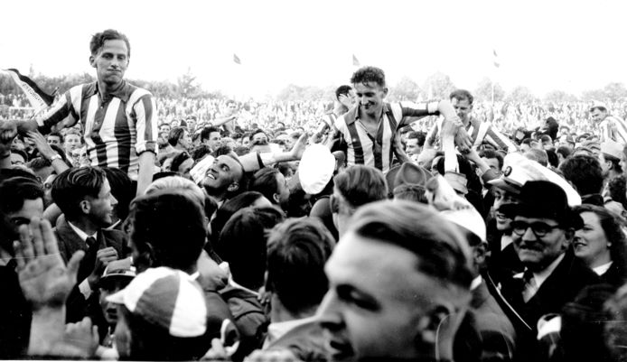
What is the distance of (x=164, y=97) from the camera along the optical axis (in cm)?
529

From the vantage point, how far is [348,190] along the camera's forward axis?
8.38 ft

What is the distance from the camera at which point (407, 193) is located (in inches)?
106

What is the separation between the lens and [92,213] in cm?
292

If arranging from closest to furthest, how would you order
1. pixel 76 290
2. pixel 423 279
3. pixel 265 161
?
pixel 423 279, pixel 76 290, pixel 265 161

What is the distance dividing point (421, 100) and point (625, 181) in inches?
54.1

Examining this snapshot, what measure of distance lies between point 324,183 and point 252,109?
9849mm

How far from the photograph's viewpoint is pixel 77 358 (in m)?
1.81

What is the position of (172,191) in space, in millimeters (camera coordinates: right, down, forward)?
(-457, 35, 2137)

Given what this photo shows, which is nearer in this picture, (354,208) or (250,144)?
(354,208)

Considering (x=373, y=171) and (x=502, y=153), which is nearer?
(x=373, y=171)

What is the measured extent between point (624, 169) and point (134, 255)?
3527 millimetres

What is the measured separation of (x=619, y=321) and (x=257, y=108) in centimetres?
1262

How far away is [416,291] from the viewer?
107 centimetres

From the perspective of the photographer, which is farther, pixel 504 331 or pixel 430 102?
pixel 430 102

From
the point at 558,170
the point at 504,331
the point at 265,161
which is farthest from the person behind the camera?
the point at 265,161

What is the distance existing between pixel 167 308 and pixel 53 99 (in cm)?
231

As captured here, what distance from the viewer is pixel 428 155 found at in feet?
18.3

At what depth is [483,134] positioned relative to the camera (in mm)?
6684

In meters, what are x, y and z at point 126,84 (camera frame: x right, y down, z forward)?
(-1.06, -0.54, 3.72)

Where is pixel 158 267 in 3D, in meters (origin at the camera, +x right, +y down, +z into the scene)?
(-0.44, 0.25, 1.88)

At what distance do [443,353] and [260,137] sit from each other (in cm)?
593

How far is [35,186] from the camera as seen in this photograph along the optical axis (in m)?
2.49
